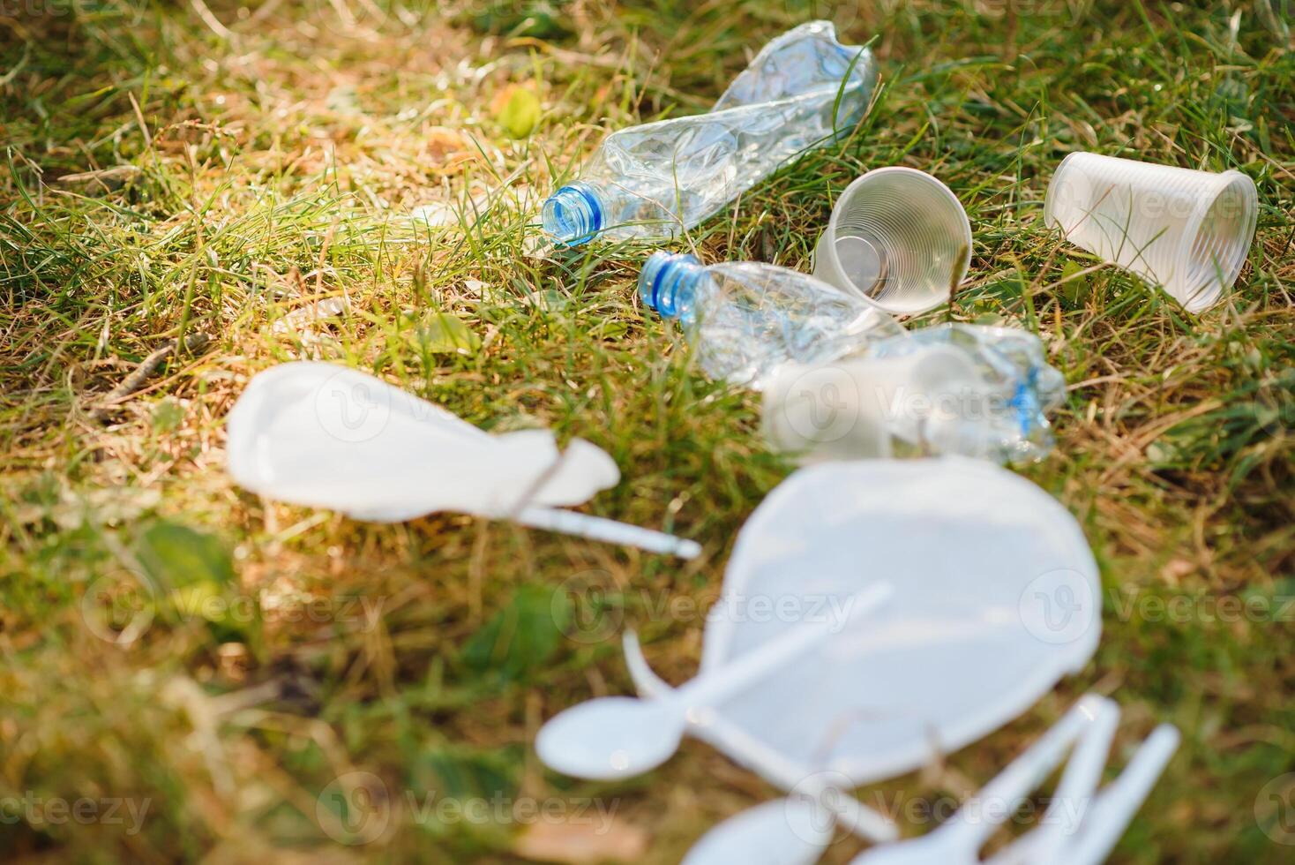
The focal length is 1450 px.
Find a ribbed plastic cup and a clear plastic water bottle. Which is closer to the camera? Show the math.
Ribbed plastic cup: at (1158, 221), depth ≈ 65.8 cm
Clear plastic water bottle: at (716, 143), depth ≈ 73.2 cm
Comparison: 65.8 < 73.2
Answer: ribbed plastic cup
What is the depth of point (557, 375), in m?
0.612
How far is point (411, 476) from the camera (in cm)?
53.0
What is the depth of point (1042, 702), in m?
0.487
